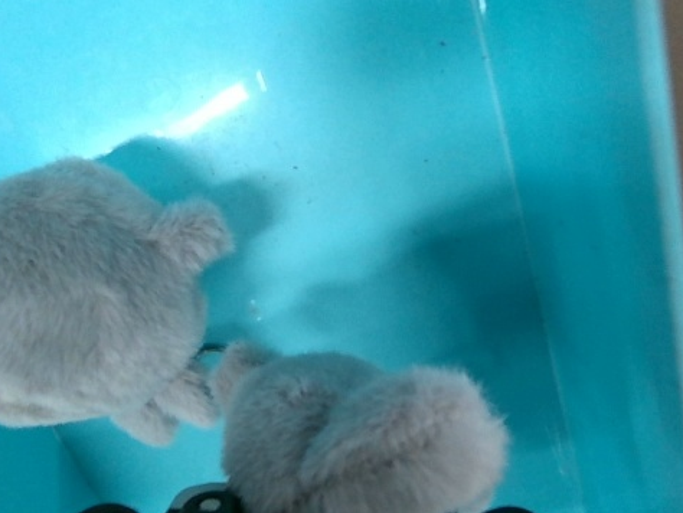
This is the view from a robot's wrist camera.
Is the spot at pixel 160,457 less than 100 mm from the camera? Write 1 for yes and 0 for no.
0
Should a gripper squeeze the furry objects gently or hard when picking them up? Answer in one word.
Gently
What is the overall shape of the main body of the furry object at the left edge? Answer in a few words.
Rounded, like a ball
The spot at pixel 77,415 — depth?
It's about 170 mm away.
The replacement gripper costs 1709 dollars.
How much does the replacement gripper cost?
The replacement gripper costs 1709 dollars.
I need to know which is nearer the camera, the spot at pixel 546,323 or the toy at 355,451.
Looks like the toy at 355,451.
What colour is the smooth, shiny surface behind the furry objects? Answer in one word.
Turquoise
